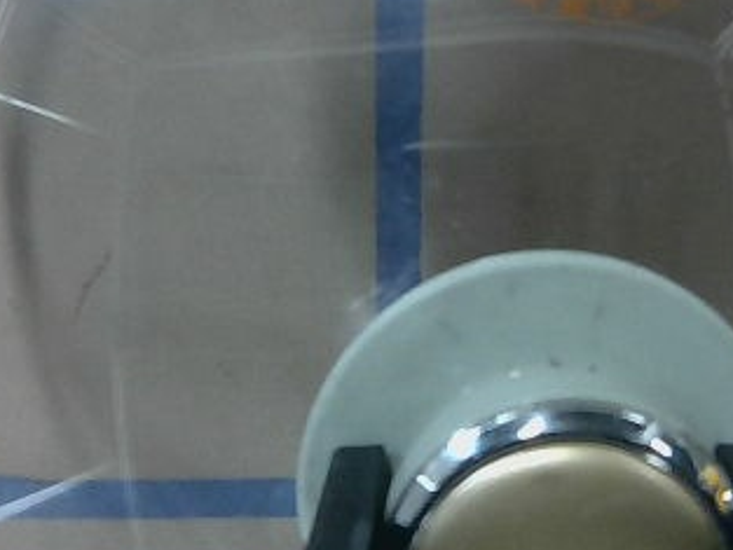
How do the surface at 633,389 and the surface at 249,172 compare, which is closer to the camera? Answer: the surface at 633,389
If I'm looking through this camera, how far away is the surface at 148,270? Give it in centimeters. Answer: 26.7 centimetres
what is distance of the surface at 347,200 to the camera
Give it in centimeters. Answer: 26.1 centimetres
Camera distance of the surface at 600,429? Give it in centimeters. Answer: 12.6 centimetres
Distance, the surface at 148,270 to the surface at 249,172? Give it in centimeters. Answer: 3.4 centimetres
